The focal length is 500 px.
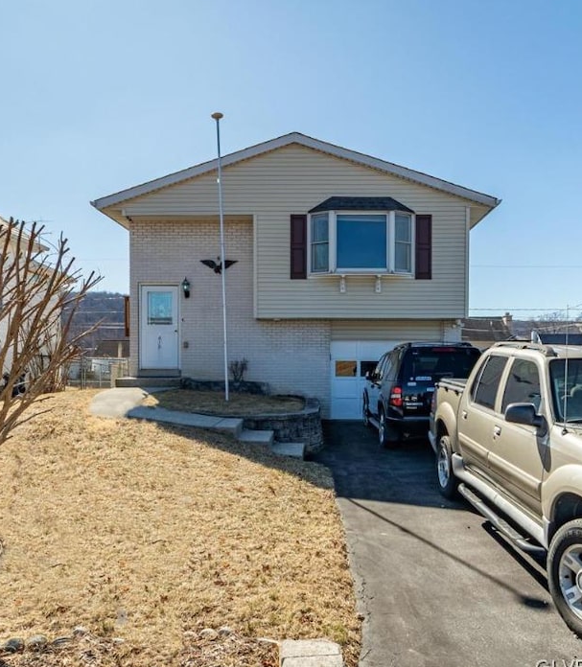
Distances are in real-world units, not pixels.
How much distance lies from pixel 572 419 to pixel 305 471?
14.2ft

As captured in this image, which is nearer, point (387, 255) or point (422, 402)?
point (422, 402)

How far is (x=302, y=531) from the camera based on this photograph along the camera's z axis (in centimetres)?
508

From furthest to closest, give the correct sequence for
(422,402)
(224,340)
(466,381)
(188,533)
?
(224,340) → (422,402) → (466,381) → (188,533)

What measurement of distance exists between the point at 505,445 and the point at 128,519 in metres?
3.68

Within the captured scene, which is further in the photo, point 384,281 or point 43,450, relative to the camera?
point 384,281

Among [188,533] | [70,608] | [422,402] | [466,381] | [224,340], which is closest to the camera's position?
[70,608]

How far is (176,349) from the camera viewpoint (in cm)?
1325

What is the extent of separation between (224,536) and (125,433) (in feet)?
11.2

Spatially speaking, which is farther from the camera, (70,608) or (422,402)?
(422,402)

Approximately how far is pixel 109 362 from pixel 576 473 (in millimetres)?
22275

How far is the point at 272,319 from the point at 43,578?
9658mm

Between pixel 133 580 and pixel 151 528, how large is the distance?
0.97 m

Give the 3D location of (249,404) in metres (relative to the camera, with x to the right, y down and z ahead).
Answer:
(-0.88, 1.52, 10.66)

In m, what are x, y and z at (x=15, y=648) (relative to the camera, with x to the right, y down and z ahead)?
(-1.65, 1.89, 2.97)

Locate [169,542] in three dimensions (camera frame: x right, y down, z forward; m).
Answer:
(-1.12, 1.92, 4.55)

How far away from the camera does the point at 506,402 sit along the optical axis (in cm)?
474

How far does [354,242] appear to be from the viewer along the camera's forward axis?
1261 cm

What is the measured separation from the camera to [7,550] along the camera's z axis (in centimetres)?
422

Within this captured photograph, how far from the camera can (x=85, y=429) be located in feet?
24.8

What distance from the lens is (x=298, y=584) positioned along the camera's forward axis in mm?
3925

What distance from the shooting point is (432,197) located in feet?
42.4

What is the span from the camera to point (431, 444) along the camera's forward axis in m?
7.02
